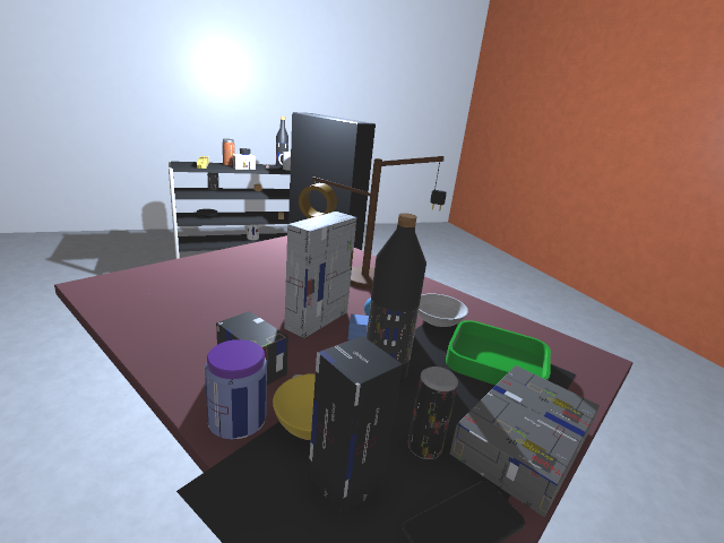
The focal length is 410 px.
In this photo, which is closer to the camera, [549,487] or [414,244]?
[549,487]

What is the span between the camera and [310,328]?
2.925 ft

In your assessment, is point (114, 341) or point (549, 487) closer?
point (549, 487)

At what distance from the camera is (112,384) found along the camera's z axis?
181.7 centimetres

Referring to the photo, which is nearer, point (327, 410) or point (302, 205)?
point (327, 410)

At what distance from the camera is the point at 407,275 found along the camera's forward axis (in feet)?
2.24

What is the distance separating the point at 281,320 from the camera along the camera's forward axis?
0.94m

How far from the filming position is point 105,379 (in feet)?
6.03

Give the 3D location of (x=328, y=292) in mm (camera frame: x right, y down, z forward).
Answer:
(-73, 46, 909)

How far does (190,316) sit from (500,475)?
27.27 inches

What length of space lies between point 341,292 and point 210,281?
37.4cm

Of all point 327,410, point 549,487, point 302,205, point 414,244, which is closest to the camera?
point 327,410

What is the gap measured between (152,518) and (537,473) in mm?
1262

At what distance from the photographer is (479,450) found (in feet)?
1.94

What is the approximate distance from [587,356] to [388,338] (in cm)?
50.8

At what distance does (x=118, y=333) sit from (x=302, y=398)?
42.6 cm

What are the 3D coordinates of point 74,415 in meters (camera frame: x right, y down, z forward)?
(-1.133, 0.568, 1.632)

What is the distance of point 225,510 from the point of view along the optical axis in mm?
512

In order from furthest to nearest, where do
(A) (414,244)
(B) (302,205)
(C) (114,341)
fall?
1. (B) (302,205)
2. (C) (114,341)
3. (A) (414,244)

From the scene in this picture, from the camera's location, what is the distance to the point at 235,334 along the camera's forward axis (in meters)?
0.72

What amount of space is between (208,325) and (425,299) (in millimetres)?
518

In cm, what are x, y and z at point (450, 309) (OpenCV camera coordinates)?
(22.3, 9.5, 104.1)

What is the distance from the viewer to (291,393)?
26.72 inches
